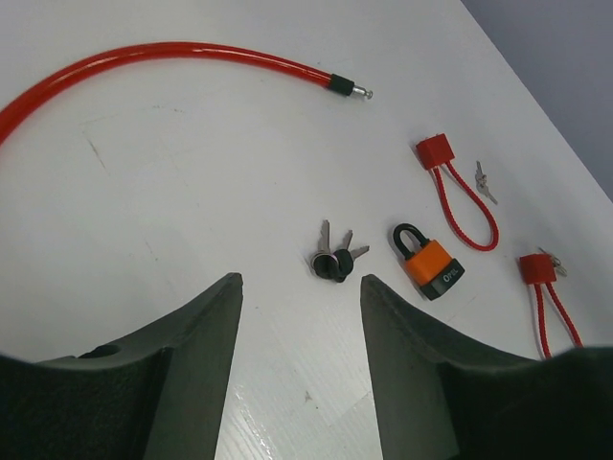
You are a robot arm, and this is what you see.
How far is the surface at [421, 14] located from the surface at [29, 382]? (Unit: millimetres) 611 mm.
Quick one: depth of the surface at [249, 202]? (Unit: millimetres) 312 mm.
What's the distance to the surface at [29, 382] from the camera position? (Unit: millimetres) 40 mm.
Which sits further from the lens, the surface at [421, 14] or the surface at [66, 113]? The surface at [421, 14].
Going by depth from the camera, is the surface at [425, 107] the nearer one relative to the surface at [488, 21]? Write 1 for yes and 0 for no. 1
Find the distance between the surface at [468, 80] and the camera. (Unit: millimetres) 504 mm.
